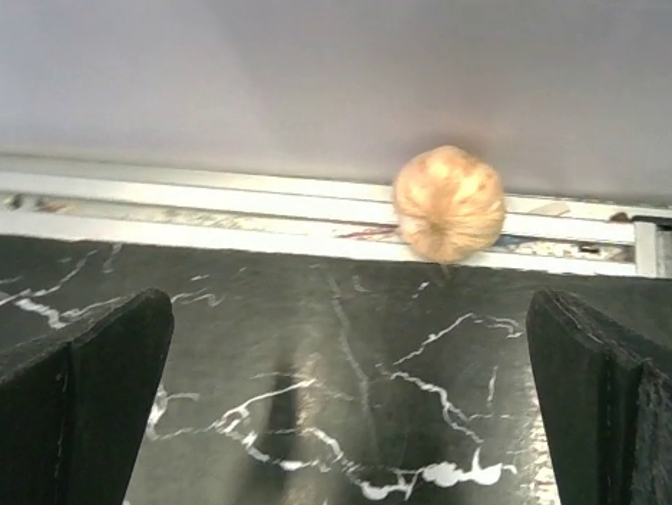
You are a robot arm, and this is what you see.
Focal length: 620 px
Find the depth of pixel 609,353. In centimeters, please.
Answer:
9.7 cm from the camera.
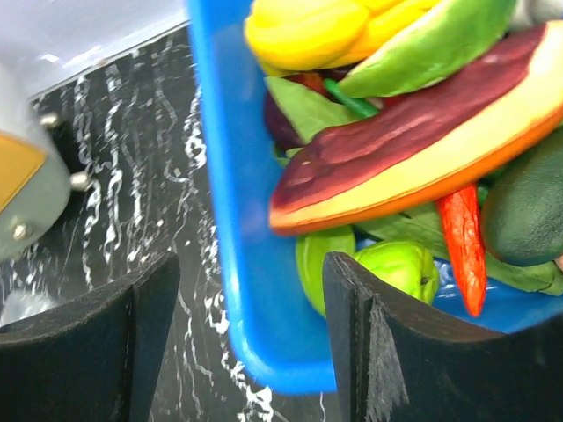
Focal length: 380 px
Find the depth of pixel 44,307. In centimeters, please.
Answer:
50.7 cm from the camera.
